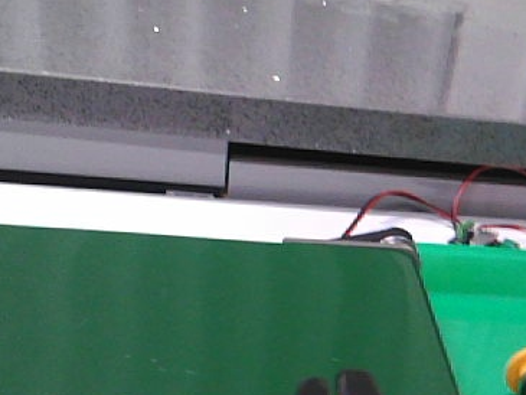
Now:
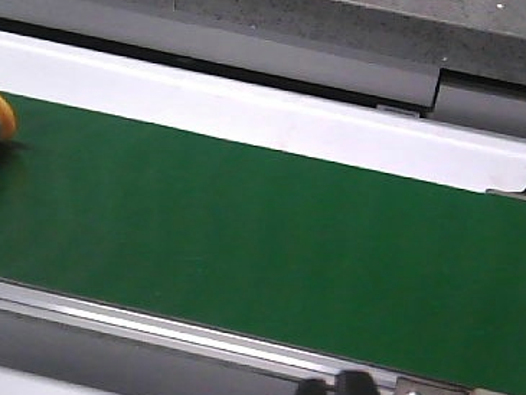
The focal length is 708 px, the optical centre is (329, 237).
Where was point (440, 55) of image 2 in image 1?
[222, 128]
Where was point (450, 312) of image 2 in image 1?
[252, 364]
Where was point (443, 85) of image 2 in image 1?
[233, 162]
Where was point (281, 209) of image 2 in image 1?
[38, 286]
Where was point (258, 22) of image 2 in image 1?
[15, 113]
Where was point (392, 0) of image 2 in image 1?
[163, 78]
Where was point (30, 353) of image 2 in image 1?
out of view
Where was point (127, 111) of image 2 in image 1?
out of view
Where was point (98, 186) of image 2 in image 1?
out of view
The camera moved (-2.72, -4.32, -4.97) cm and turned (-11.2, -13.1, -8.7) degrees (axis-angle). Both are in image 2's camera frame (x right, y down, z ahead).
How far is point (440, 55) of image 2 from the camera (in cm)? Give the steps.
Same point in image 1: (222, 128)
Lens distortion: small
Without the rotation = (222, 128) rotated by (11.2, 13.1, 8.7) degrees = (413, -22)
Parallax in y = -22 - 55 = -77 px
Pixels from centre = -22 - 237 = -259 px
Depth = (focal length * move down - pixels from centre * move ahead) / parallax = (708 * (-4.32) - (-259) * (-4.97)) / (-77) = (-3058.56 - 1287.23) / (-77) = -4345.79 / (-77) = 56.4 cm
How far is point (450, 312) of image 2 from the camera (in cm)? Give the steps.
Same point in image 1: (252, 364)
Lens distortion: small
Without the rotation = (252, 364) rotated by (11.2, 13.1, 8.7) degrees = (407, 224)
Parallax in y = 224 - 312 = -88 px
Pixels from centre = 224 - 237 = -13 px
Depth = (focal length * move down - pixels from centre * move ahead) / parallax = (708 * (-4.32) - (-13) * (-4.97)) / (-88) = (-3058.56 - 64.61) / (-88) = -3123.17 / (-88) = 35.5 cm
